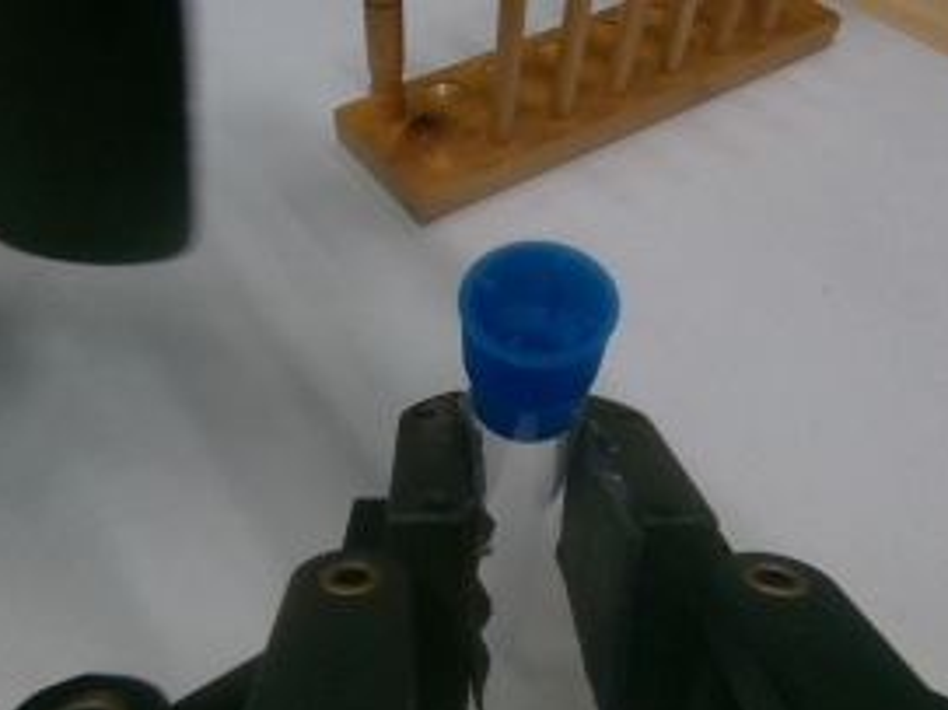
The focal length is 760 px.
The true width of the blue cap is 14 mm.
